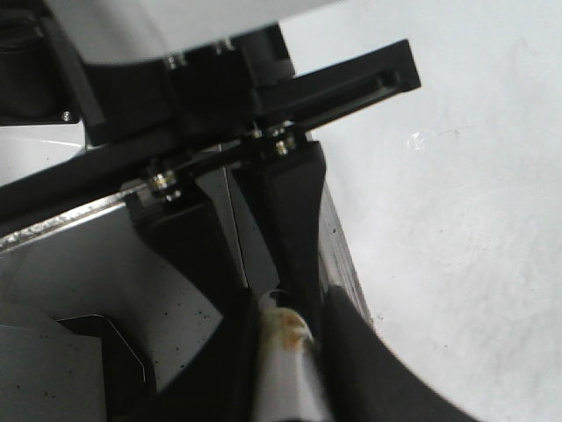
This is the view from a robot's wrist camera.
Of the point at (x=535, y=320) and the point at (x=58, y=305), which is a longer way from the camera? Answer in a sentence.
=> The farther one is the point at (x=58, y=305).
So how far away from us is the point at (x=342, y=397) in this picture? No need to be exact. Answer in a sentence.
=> The point at (x=342, y=397) sits about 7 cm away.
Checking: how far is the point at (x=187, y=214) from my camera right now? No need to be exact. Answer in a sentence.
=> It's 12 cm away.
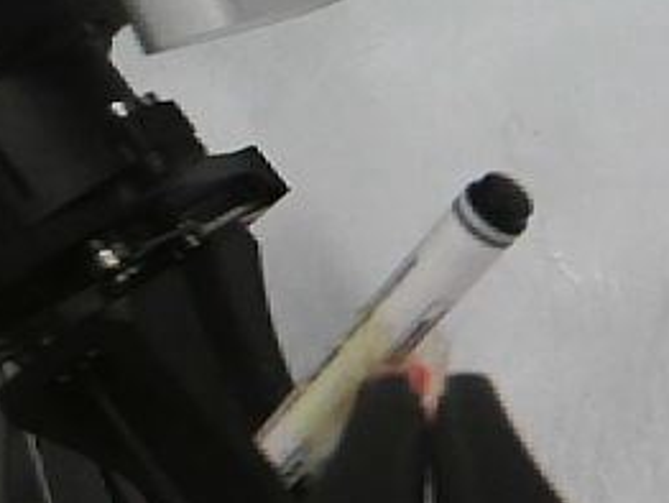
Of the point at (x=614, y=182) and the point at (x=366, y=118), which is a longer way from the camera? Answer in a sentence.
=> The farther one is the point at (x=366, y=118).
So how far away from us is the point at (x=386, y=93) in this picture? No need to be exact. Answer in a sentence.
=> The point at (x=386, y=93) sits about 50 cm away.
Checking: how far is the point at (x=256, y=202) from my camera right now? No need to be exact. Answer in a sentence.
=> It's 32 cm away.
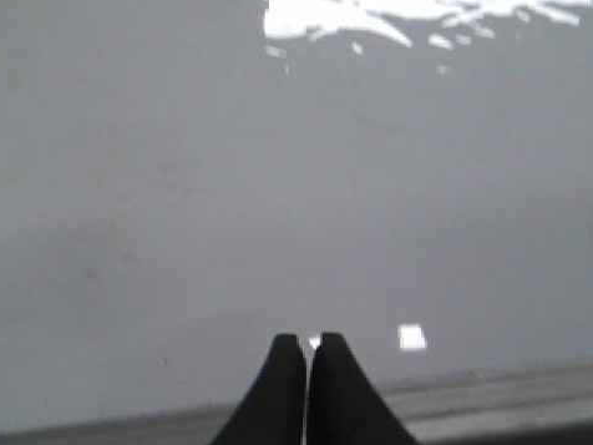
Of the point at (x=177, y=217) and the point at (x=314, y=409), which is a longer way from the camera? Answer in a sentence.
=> The farther one is the point at (x=177, y=217).
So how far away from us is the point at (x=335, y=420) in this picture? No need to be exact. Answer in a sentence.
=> The point at (x=335, y=420) sits about 8 cm away.
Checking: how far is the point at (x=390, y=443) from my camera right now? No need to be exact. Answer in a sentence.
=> It's 8 cm away.
